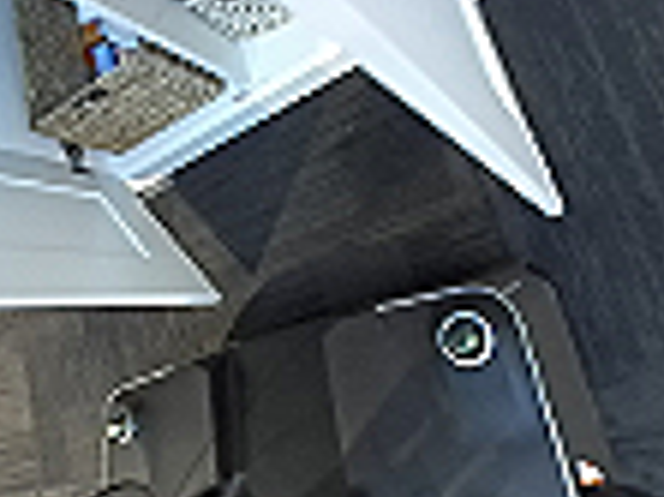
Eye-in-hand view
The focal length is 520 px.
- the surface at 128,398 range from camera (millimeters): 785
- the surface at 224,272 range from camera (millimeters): 1048
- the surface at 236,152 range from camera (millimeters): 1056
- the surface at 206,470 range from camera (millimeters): 682
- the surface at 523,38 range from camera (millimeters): 783
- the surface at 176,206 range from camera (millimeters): 1126
